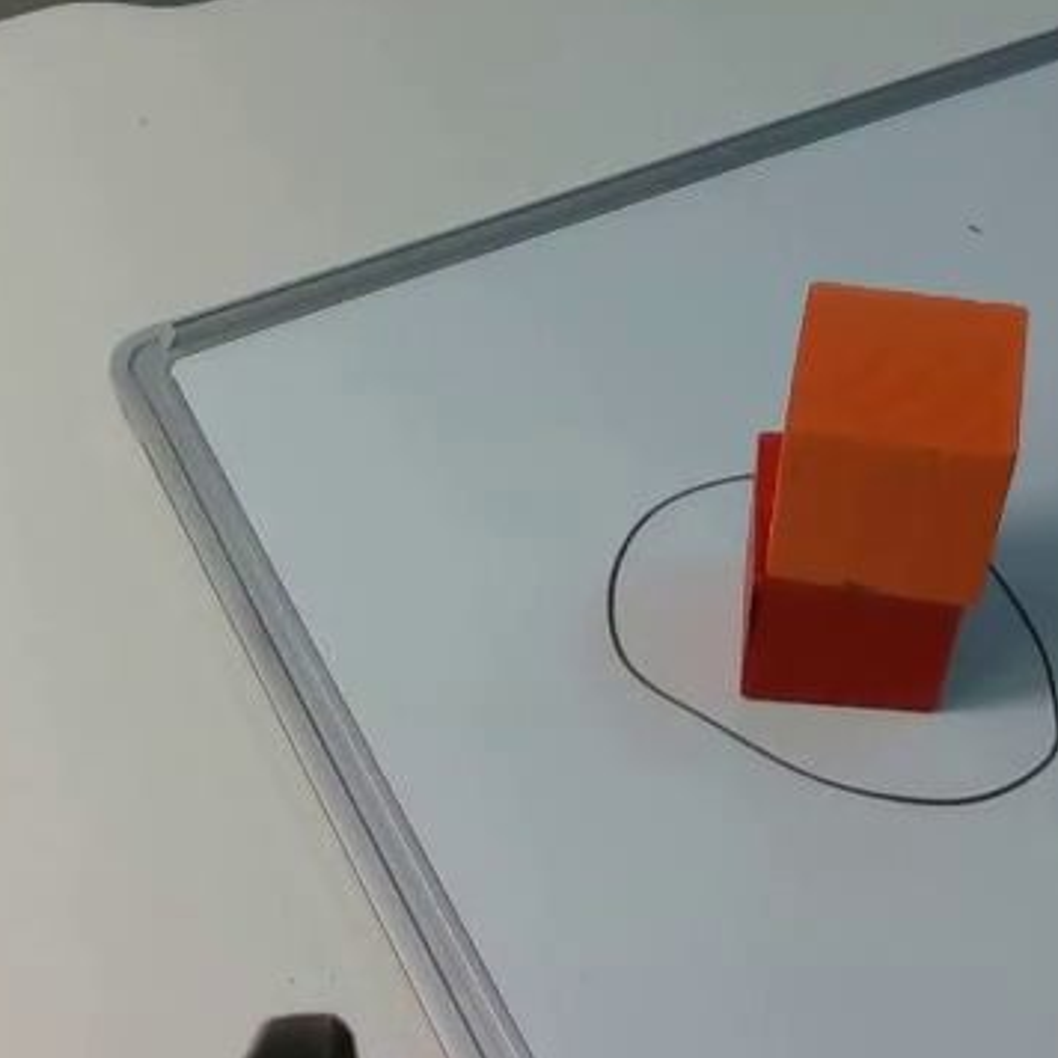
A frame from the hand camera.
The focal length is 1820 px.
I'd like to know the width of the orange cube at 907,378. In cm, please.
That'd be about 4.8 cm.
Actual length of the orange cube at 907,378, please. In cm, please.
6.9 cm, roughly.
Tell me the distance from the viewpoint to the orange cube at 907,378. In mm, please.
The orange cube at 907,378 sits about 402 mm away.
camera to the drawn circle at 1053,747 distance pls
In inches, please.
18.0 in or so.
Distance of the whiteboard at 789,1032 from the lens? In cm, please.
41.2 cm.
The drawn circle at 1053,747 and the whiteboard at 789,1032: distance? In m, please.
approx 0.106 m
